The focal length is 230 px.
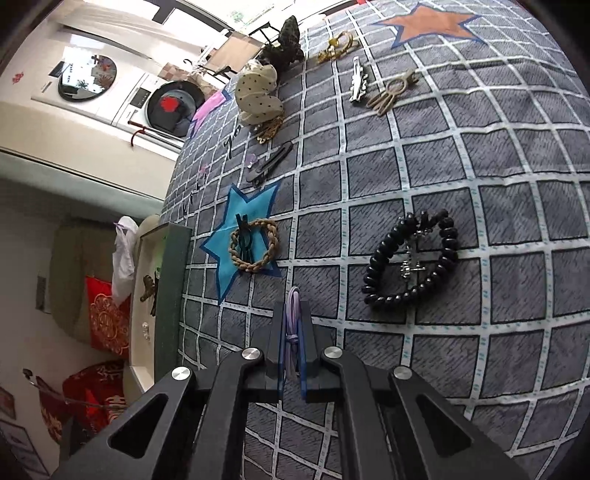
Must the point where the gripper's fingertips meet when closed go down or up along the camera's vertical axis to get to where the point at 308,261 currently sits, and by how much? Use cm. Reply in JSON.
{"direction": "up", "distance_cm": 3.0}

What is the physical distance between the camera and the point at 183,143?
1.11 m

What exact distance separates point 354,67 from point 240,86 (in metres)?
0.12

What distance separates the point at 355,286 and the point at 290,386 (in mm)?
86

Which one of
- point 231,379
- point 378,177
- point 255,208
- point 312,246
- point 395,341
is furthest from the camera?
point 255,208

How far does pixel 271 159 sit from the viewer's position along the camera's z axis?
0.21 m

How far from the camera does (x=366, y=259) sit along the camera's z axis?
0.427 feet

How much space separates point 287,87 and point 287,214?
7.22 inches

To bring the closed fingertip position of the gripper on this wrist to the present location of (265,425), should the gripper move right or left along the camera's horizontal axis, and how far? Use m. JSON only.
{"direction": "left", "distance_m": 0.020}

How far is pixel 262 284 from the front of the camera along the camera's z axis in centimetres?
18.3

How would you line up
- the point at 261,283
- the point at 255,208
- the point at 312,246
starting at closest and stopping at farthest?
1. the point at 312,246
2. the point at 261,283
3. the point at 255,208

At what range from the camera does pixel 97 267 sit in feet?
2.93

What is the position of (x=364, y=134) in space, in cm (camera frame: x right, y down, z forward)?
(5.8, -8.9, 14.8)

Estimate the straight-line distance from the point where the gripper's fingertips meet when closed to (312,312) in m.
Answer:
0.02

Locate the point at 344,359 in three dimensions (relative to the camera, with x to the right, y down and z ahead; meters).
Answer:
(0.020, 0.038, 0.073)

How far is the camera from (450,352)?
86 millimetres

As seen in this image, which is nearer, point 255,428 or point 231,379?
point 231,379

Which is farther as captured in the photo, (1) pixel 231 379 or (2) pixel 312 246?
(2) pixel 312 246

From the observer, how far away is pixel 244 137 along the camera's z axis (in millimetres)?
266

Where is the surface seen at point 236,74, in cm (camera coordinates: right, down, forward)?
(-11.6, -39.8, 38.4)

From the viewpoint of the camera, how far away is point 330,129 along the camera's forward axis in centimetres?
17.2

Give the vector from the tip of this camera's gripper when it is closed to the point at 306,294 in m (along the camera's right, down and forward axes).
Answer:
(0.011, -0.008, 0.023)

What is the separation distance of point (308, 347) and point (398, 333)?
0.06 m

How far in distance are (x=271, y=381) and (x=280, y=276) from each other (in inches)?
4.19

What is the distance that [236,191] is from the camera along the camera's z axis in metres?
0.24

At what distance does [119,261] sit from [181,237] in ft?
2.39

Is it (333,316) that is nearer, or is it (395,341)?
(395,341)
